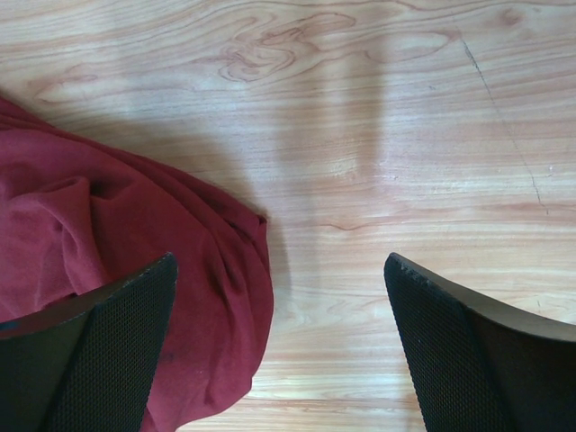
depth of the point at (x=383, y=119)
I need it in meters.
0.210 meters

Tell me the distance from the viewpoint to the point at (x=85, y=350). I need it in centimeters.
8.0 centimeters

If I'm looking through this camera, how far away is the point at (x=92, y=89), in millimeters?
221 millimeters

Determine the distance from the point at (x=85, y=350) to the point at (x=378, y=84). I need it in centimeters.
19.1 centimeters

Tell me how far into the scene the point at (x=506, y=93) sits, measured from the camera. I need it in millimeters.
196 millimeters

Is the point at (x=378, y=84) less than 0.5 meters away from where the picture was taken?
yes

